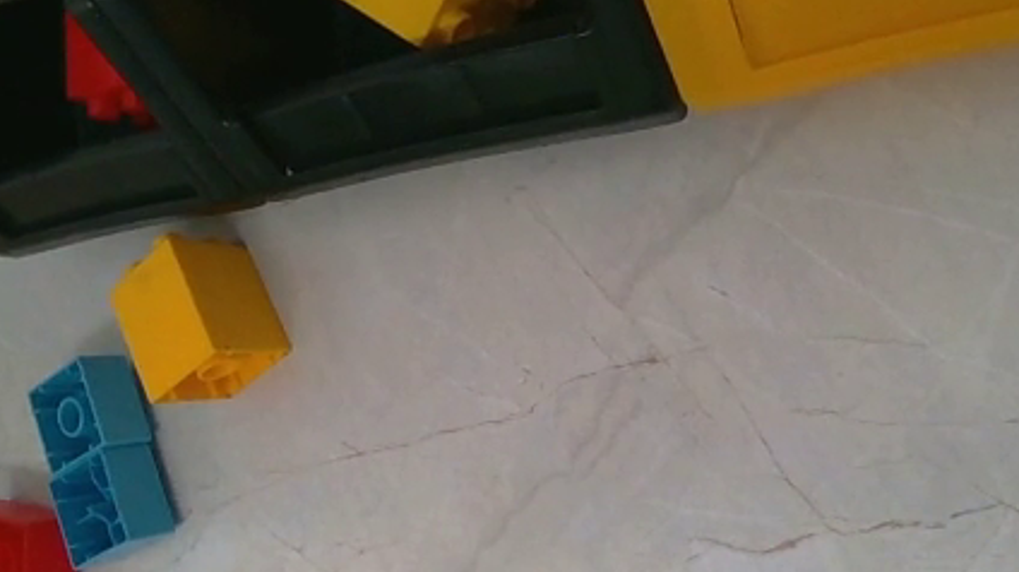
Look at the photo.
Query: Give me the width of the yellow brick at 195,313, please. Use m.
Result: Looks like 0.044 m.
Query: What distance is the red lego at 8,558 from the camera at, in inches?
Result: The depth is 13.1 in.
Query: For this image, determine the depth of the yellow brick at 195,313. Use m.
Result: Approximately 0.268 m.
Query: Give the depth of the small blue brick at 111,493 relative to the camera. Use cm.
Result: Around 30.3 cm.
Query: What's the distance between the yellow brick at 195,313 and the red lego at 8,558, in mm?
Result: About 138 mm, straight-line.
